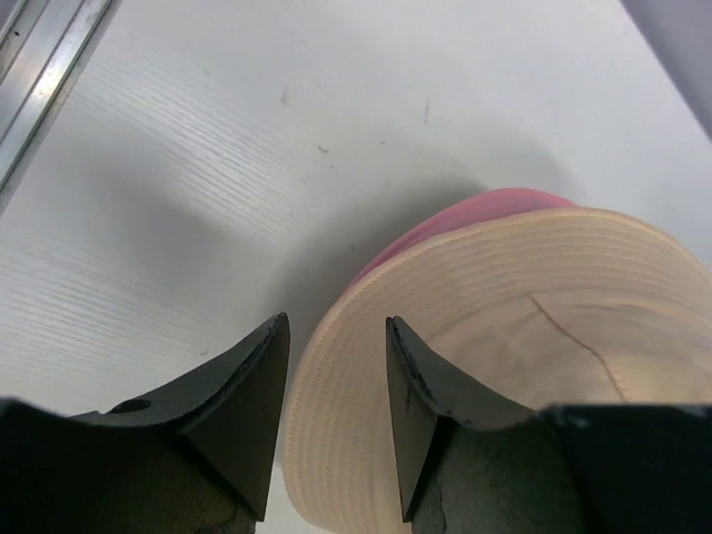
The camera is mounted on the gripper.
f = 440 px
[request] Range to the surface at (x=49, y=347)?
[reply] about 0.255 meters
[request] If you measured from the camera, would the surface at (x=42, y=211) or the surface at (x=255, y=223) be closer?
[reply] the surface at (x=42, y=211)
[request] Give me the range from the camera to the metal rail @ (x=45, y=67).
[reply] about 0.227 meters
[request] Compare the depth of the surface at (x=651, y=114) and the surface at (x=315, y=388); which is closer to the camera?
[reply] the surface at (x=315, y=388)
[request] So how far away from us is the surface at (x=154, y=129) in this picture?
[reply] about 0.252 meters
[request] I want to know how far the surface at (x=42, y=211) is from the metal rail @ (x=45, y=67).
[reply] about 0.076 meters
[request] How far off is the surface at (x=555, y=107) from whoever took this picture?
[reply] about 0.374 meters
